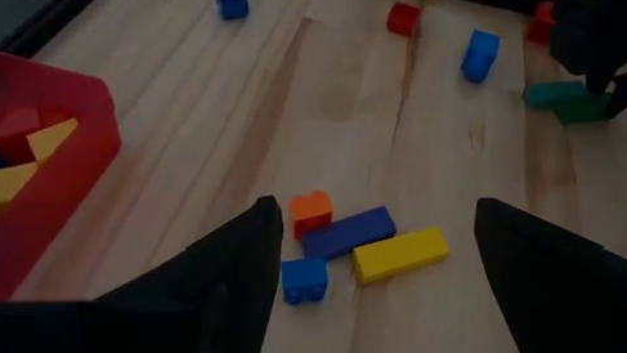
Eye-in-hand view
L/R offset to the orange cube seen at (x=310, y=208)	Left 3.9 cm.
hand-frame displacement to the yellow bar seen at (x=385, y=258)	Right 2.0 cm, down 13.7 cm and forward 17.9 cm.
the small blue cube seen at (x=482, y=50) offset from gripper (L/R)	Right 13.9 cm.
